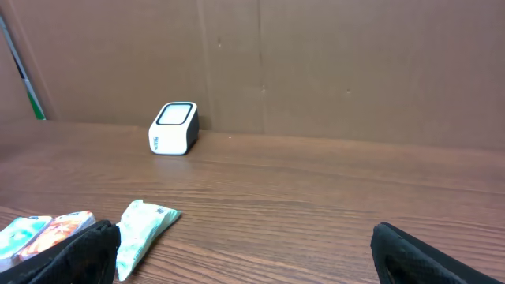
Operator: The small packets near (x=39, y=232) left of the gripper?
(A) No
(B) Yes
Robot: B
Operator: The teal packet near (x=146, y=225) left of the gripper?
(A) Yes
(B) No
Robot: A
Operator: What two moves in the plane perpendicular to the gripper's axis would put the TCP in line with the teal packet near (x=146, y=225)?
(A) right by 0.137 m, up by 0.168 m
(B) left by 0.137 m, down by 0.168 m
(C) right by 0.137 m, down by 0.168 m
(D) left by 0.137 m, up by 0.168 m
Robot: B
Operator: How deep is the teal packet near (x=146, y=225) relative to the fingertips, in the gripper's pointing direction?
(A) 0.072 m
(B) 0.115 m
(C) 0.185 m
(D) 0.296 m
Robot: C
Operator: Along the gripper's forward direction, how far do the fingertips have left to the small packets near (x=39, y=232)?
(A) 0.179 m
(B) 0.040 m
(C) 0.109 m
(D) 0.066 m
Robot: A
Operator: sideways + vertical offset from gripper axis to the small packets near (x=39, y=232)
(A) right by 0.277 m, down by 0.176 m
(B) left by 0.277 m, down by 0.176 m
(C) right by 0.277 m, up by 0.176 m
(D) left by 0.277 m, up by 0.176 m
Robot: B
